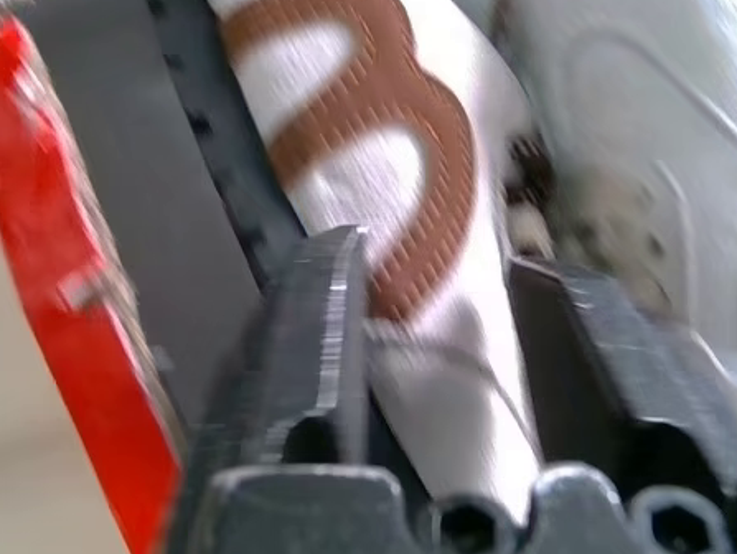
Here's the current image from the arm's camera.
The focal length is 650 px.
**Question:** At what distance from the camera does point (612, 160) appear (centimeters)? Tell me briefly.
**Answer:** I'd estimate 12.9cm.

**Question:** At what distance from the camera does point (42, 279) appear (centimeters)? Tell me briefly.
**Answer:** I'd estimate 8.8cm.

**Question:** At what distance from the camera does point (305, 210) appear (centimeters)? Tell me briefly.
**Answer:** I'd estimate 11.3cm.

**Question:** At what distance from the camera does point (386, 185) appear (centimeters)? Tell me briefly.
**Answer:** I'd estimate 11.3cm.

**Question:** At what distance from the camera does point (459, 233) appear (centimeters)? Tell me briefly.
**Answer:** I'd estimate 11.4cm.

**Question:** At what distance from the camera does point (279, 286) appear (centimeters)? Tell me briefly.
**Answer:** I'd estimate 8.2cm.

